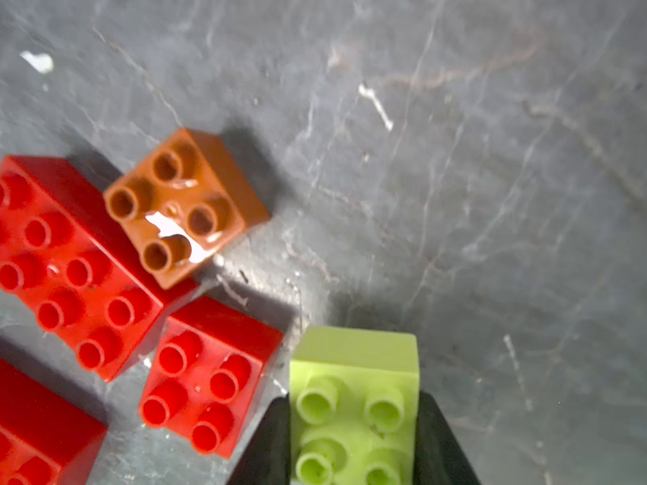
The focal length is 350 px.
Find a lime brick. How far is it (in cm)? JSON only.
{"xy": [356, 362], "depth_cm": 8.5}
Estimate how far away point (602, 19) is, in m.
0.098
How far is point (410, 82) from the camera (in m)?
0.106
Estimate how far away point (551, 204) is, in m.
0.104
